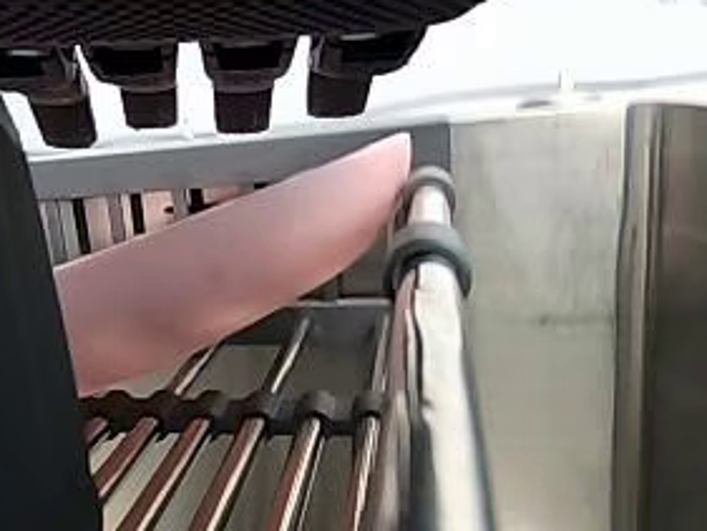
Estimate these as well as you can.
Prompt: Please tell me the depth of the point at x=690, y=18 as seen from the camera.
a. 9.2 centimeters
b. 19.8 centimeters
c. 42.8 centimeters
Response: c. 42.8 centimeters

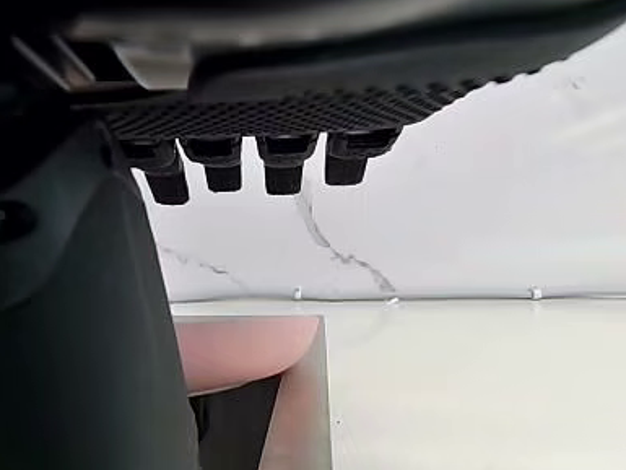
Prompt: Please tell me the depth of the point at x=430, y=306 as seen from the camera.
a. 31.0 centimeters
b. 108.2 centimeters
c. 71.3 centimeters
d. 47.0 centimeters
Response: d. 47.0 centimeters

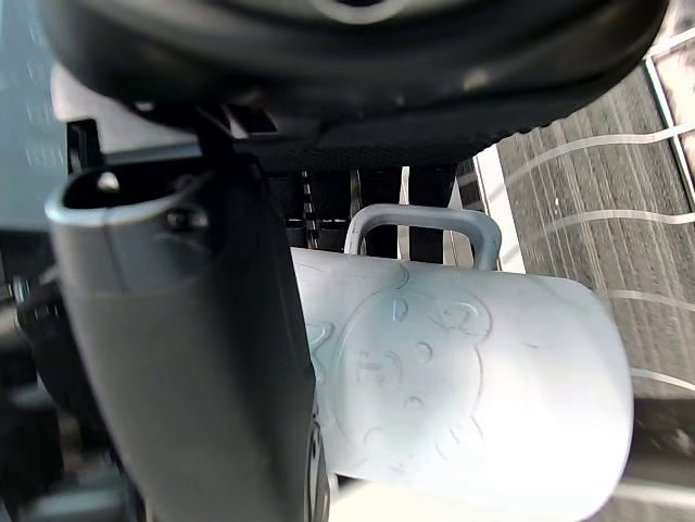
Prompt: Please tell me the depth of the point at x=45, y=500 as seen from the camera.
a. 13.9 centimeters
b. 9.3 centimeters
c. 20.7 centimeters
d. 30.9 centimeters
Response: a. 13.9 centimeters

